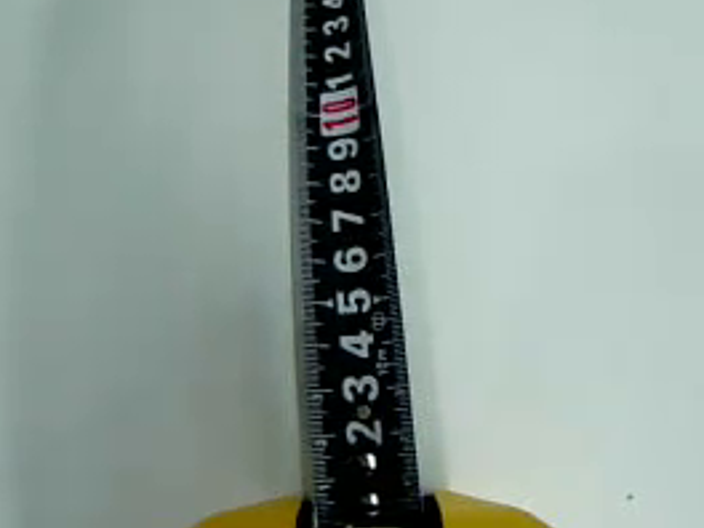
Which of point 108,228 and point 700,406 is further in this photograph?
point 108,228

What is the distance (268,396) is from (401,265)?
0.047 m

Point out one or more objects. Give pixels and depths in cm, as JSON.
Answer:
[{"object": "blade", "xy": [337, 158], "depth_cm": 14.4}]

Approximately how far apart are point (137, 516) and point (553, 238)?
0.133 metres

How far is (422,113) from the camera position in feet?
0.501

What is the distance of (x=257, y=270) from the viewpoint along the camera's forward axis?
14.5 cm

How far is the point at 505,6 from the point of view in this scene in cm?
16.0

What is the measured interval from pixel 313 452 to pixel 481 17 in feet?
0.439

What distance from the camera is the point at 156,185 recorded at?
0.502 feet

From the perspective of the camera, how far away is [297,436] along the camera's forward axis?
0.134m

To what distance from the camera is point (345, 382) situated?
0.128 metres

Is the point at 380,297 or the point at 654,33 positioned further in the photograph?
the point at 654,33

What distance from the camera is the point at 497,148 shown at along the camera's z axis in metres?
0.149

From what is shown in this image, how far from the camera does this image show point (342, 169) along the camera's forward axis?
0.143 m

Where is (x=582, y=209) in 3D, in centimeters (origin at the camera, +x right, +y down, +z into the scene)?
(6.2, -1.4, 14.3)

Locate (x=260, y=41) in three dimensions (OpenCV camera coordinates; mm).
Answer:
(-29, -68, 163)

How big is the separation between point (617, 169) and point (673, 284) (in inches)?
1.42
